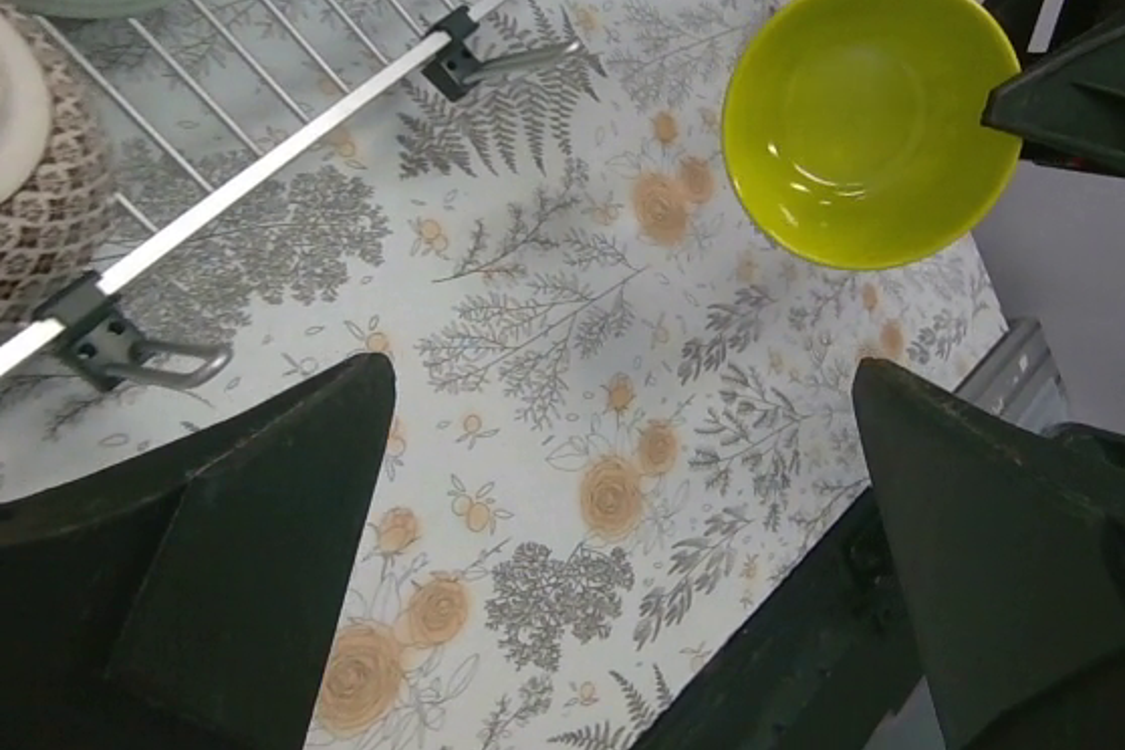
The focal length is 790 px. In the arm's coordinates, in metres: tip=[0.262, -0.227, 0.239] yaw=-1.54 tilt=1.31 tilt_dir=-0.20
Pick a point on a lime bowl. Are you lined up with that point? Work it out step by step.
Lime bowl: at (867, 164)
Going straight down, the gripper lands at: (259, 468)
Offset right in the picture ≈ 0.172 m
Offset up in the picture ≈ 0.123 m
Picture right, in the arm's axes = (cos(yaw), sin(yaw)) = (cos(-1.54), sin(-1.54)) = (0.031, -1.000)
Picture up, in the arm's axes = (-sin(yaw), cos(yaw)) = (1.000, 0.031)
Move = offset right * picture right + offset up * picture up = 0.172 * (0.031, -1.000) + 0.123 * (1.000, 0.031) = (0.128, -0.168) m
New position = tip + move = (0.262, -0.227) + (0.128, -0.168) = (0.390, -0.395) m
Length of the move = sqrt(0.128^2 + (-0.168)^2) = 0.211 m
Lined up (within 0.02 m)? 0.211 >= 0.02, so no
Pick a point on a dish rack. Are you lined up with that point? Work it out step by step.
Dish rack: at (83, 325)
Going straight down, the gripper lands at: (259, 468)
Offset right in the picture ≈ -0.073 m
Offset up in the picture ≈ 0.028 m
Picture right, in the arm's axes = (cos(yaw), sin(yaw)) = (cos(-1.54), sin(-1.54)) = (0.031, -1.000)
Picture up, in the arm's axes = (-sin(yaw), cos(yaw)) = (1.000, 0.031)
Move = offset right * picture right + offset up * picture up = -0.073 * (0.031, -1.000) + 0.028 * (1.000, 0.031) = (0.026, 0.074) m
New position = tip + move = (0.262, -0.227) + (0.026, 0.074) = (0.288, -0.153) m
Length of the move = sqrt(0.026^2 + 0.074^2) = 0.078 m
Lined up (within 0.02 m)? 0.078 >= 0.02, so no
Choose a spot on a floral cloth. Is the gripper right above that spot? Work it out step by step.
Floral cloth: at (626, 446)
Going straight down, the gripper lands at: (259, 468)
Offset right in the picture ≈ 0.183 m
Offset up in the picture ≈ 0.025 m
Picture right, in the arm's axes = (cos(yaw), sin(yaw)) = (cos(-1.54), sin(-1.54)) = (0.031, -1.000)
Picture up, in the arm's axes = (-sin(yaw), cos(yaw)) = (1.000, 0.031)
Move = offset right * picture right + offset up * picture up = 0.183 * (0.031, -1.000) + 0.025 * (1.000, 0.031) = (0.031, -0.182) m
New position = tip + move = (0.262, -0.227) + (0.031, -0.182) = (0.293, -0.409) m
Length of the move = sqrt(0.031^2 + (-0.182)^2) = 0.185 m
Lined up (within 0.02 m)? 0.185 >= 0.02, so no
